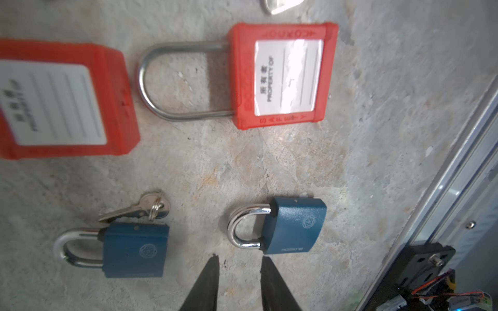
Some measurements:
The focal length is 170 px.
The span of the blue padlock at (135, 243) from edge to edge is 3.4cm.
The camera depth at the small key at (153, 205) is 10.8cm.
Measured in 3D, the distance from the small key at (153, 205) to the steel shackle at (251, 210) is 6.4cm.
